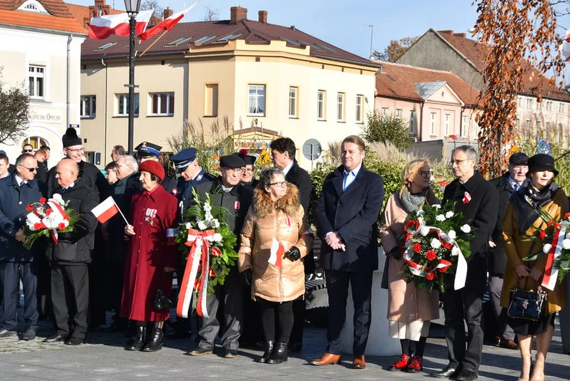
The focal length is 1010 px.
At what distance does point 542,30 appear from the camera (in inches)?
482

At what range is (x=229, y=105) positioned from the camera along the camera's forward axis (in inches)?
2088

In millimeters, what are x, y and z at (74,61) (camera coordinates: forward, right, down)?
(44298, -9295, -5676)

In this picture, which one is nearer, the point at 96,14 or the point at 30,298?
the point at 30,298

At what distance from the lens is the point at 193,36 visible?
5742cm

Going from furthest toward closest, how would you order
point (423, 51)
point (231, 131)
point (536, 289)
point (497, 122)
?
point (423, 51) → point (231, 131) → point (497, 122) → point (536, 289)

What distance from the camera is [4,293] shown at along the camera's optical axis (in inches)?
428

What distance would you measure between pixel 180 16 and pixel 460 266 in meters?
18.5

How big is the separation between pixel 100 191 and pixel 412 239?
4.29 metres

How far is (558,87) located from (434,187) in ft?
8.23

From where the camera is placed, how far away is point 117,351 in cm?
999

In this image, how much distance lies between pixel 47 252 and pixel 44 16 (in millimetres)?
35149

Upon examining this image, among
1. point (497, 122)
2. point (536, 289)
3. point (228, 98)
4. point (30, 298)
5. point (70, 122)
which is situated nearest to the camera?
point (536, 289)

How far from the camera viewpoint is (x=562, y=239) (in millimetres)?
8018

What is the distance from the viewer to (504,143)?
12.9 m

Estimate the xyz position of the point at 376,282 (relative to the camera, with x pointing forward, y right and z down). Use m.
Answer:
(10.09, 0.92, 0.92)

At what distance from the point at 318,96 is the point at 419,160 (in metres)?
47.6

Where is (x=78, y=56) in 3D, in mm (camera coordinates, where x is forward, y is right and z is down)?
(44615, -9201, -5971)

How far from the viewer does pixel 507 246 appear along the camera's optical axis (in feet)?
28.5

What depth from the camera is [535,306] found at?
8.37m

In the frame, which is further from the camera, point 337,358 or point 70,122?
point 70,122

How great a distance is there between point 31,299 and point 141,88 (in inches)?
1836

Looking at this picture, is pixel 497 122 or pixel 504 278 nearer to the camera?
pixel 504 278
